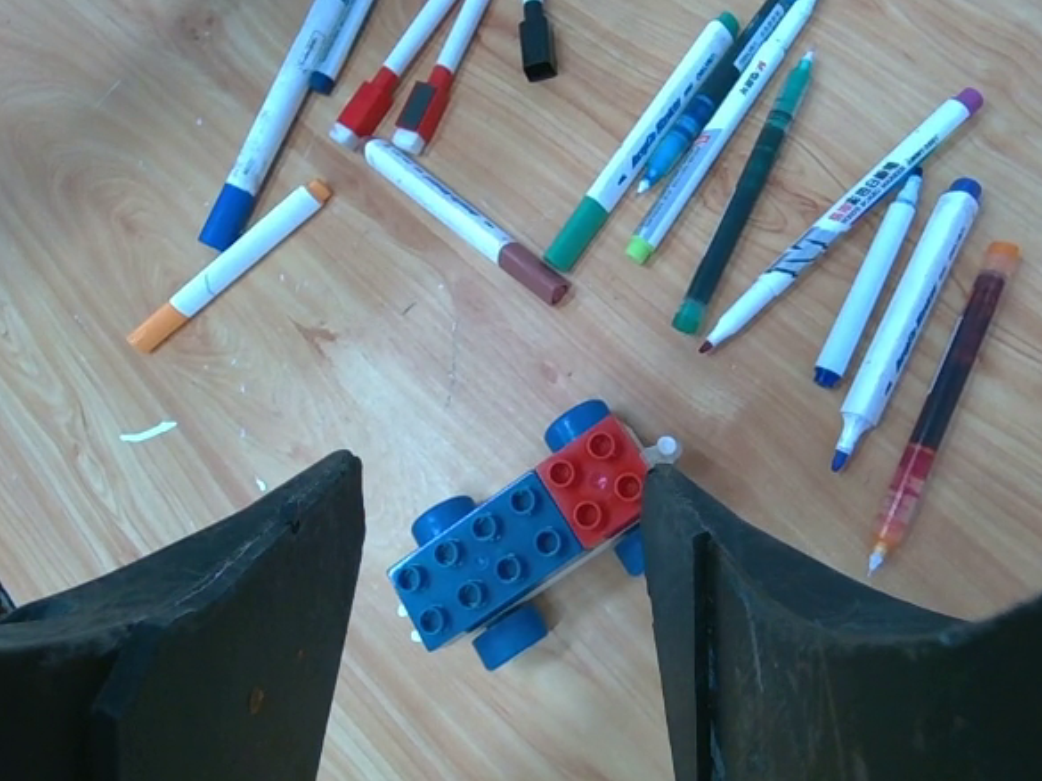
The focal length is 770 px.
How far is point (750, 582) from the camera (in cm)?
8.4
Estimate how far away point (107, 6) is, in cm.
43.1
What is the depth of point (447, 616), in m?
0.254
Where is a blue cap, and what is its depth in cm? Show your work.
Pixel: (236, 202)
Opposite edges: (214, 246), (243, 189)
Span in pixels = sqrt((243 - 214)^2 + (246 - 189)^2) = 64 px
Physical span: about 3.0 cm
Distance from the camera = focal length * physical span / span in pixels = 770 * 3.0 / 64 = 36.1 cm
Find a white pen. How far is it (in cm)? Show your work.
Pixel: (955, 211)
Opposite edges: (833, 469), (970, 178)
Span in pixels = sqrt((970 - 833)^2 + (469 - 178)^2) = 322 px
Physical span: about 11.1 cm
Distance from the camera = focal length * physical span / span in pixels = 770 * 11.1 / 322 = 26.5 cm
